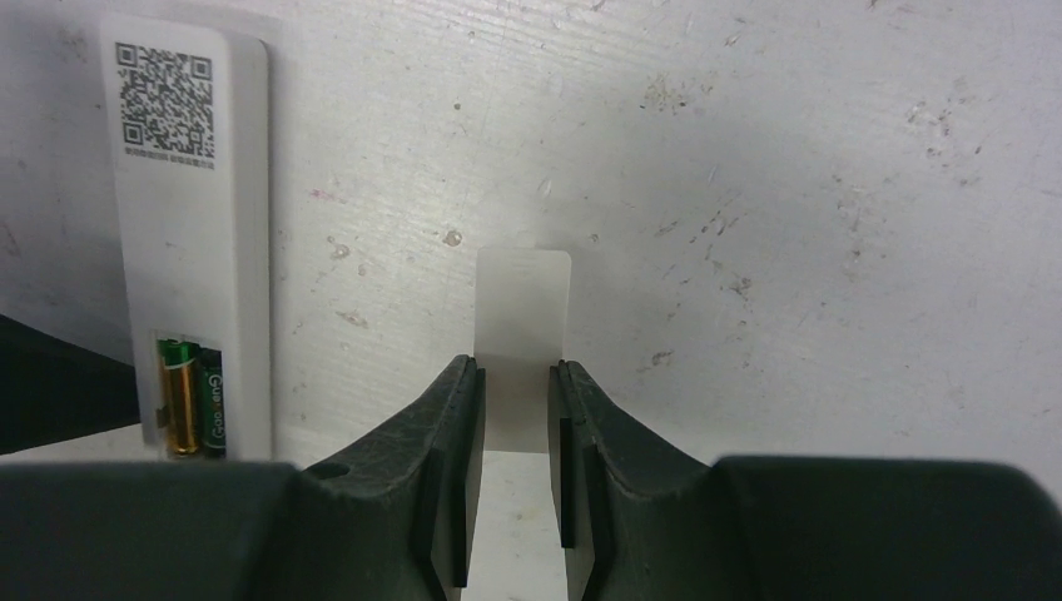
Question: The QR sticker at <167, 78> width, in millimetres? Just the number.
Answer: 25

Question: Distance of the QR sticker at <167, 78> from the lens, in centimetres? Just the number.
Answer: 14.0

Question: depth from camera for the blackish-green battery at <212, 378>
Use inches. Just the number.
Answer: 6.7

